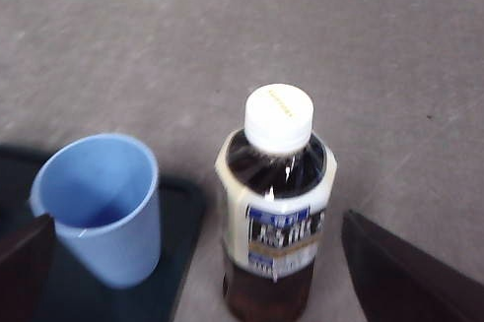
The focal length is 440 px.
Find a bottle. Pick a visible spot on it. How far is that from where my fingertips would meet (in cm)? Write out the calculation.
Where the fingertips would meet: at (201, 226), depth ≈ 12.3 cm
Bottle: at (276, 169), depth ≈ 20.7 cm
Forward = object depth - fingertip depth = 20.7 - 12.3 = 8.4 cm
Right of the fingertips ≈ 3.6 cm
Down from the fingertips ≈ -0.6 cm
Total distance = √(forward² + right² + down²) = √(8.4² + 3.6² + (-0.6)²) = 9.2 cm
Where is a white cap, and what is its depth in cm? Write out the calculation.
Position in the image: (279, 110)
Edge pixels: (278, 84), (278, 154)
Apparent span = 154 - 84 = 70 px
True span ≈ 3.2 cm
Depth = focal length × true span / apparent span = 440 × 3.2 / 70 = 20.1 cm
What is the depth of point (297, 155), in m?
0.207
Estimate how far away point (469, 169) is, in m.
0.417
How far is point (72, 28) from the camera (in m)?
0.608
